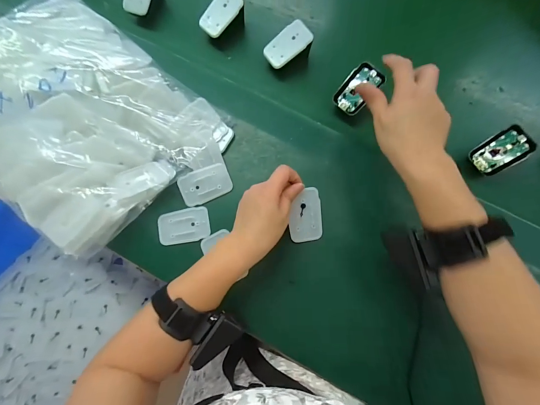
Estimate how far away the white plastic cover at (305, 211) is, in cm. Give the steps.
Endpoints: (305, 188), (308, 241)
Real size ~ 7.1 cm
Apparent size = sqrt((308 - 305)**2 + (241 - 188)**2) = 53 px
Focal length ~ 280 px
Depth = focal length * real size / apparent size = 280 * 7.1 / 53 = 37.5 cm
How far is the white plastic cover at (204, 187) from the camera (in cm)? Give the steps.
Endpoints: (181, 194), (229, 175)
Real size ~ 7.1 cm
Apparent size = sqrt((229 - 181)**2 + (194 - 175)**2) = 52 px
Depth = focal length * real size / apparent size = 280 * 7.1 / 52 = 38.2 cm
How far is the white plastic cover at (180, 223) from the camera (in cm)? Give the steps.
Endpoints: (158, 230), (209, 221)
Real size ~ 7.1 cm
Apparent size = sqrt((209 - 158)**2 + (230 - 221)**2) = 52 px
Depth = focal length * real size / apparent size = 280 * 7.1 / 52 = 38.2 cm
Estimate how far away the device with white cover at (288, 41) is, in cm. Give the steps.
Endpoints: (268, 61), (307, 27)
Real size ~ 7.8 cm
Apparent size = sqrt((307 - 268)**2 + (61 - 27)**2) = 52 px
Depth = focal length * real size / apparent size = 280 * 7.8 / 52 = 42.0 cm
